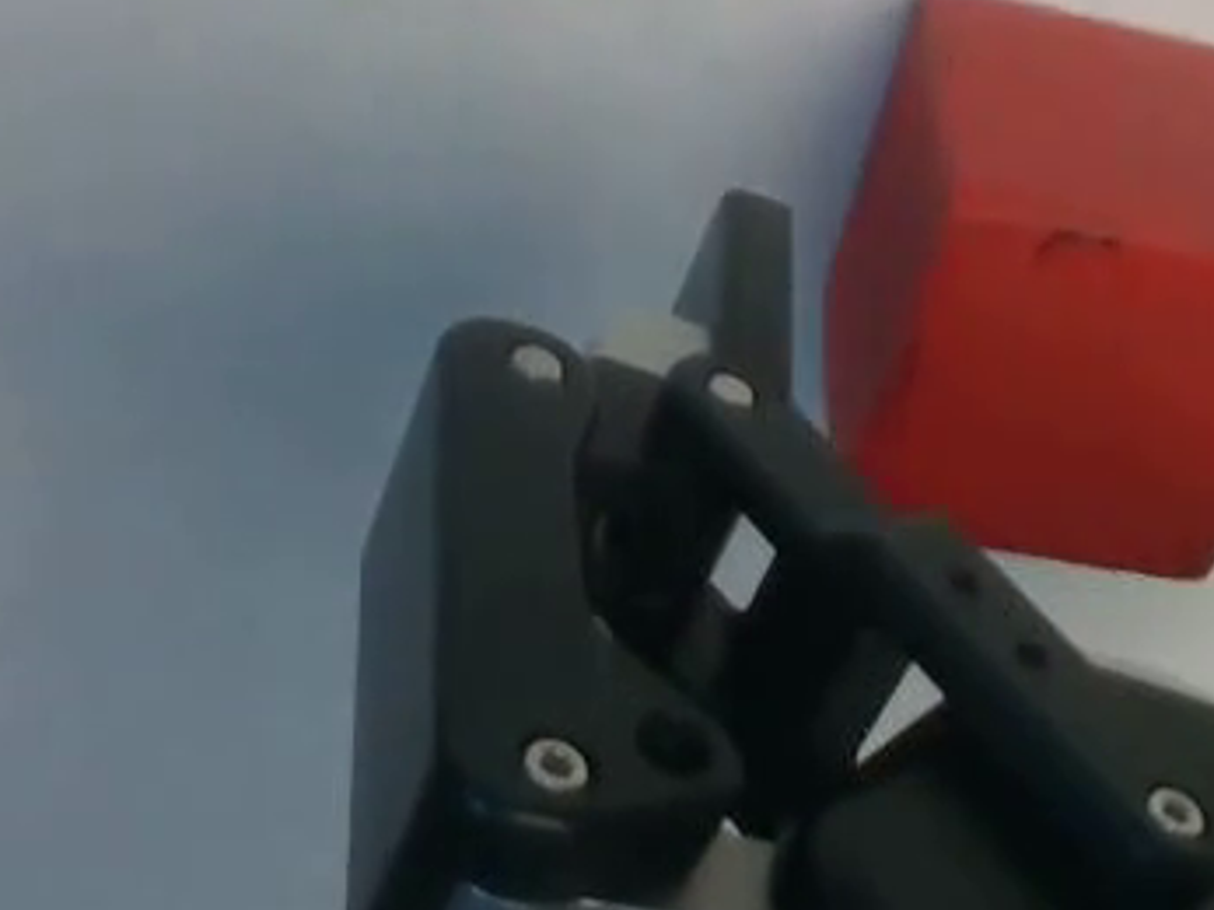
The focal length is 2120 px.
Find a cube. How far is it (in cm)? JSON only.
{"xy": [1096, 274], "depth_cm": 22.8}
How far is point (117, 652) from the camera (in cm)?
34.1
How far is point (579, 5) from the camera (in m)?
0.268
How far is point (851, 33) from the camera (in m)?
0.272
